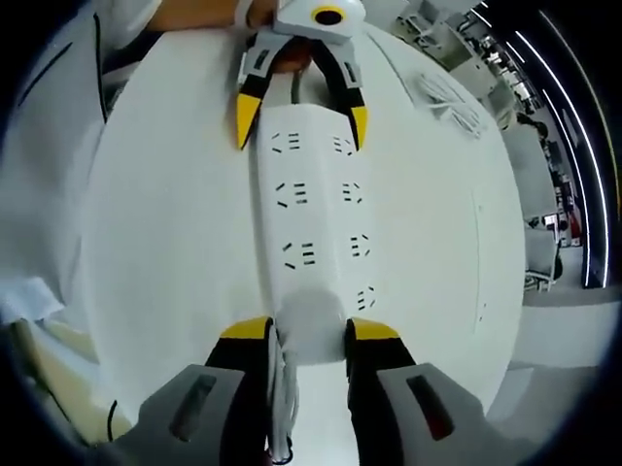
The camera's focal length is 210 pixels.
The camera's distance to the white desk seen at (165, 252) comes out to 0.142 m.
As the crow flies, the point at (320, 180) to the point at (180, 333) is 0.179 m.
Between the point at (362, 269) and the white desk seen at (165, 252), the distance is 0.172 m.
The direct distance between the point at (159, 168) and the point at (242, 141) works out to 0.083 m.
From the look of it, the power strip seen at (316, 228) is 0.153 m from the camera.
